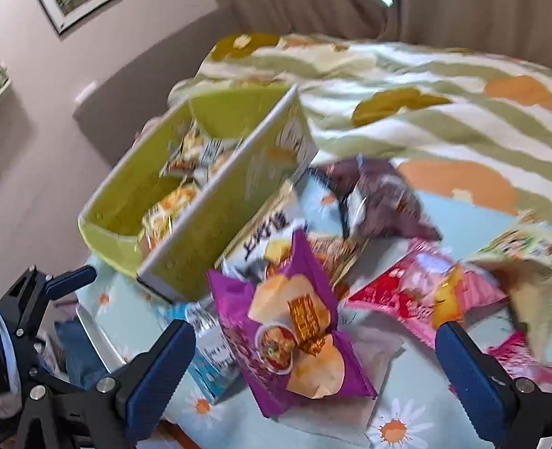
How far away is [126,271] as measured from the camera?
0.25 meters

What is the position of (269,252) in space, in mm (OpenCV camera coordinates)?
(-6, 26, 265)

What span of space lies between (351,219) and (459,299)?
0.378 feet

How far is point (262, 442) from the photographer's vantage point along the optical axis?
0.714ft

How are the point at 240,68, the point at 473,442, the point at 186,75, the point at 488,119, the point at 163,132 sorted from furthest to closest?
the point at 186,75
the point at 240,68
the point at 488,119
the point at 163,132
the point at 473,442

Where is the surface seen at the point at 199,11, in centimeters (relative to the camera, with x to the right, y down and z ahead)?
(-49.2, -123.8, 127.8)

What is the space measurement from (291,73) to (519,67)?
84.7 centimetres

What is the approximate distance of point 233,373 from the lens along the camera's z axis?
0.24m

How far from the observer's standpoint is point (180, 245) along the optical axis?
265 mm

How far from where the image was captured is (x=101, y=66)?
1014 millimetres

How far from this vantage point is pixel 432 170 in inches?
20.91

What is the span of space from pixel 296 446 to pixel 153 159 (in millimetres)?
473

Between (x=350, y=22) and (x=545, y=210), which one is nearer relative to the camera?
(x=545, y=210)

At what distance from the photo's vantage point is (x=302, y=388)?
0.17 m

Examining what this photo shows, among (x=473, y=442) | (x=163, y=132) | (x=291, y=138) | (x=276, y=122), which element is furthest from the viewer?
(x=163, y=132)

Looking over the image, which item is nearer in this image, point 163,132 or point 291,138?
point 291,138

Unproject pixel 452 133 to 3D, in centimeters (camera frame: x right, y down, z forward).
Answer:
(41.7, -23.1, 56.6)

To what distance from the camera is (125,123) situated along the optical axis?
116.6 centimetres

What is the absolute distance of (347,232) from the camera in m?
0.24

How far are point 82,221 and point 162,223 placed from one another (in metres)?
0.15

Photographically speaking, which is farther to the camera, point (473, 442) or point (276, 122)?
point (276, 122)

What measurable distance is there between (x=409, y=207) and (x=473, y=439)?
233 millimetres

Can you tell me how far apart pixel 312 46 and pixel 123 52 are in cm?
92.0
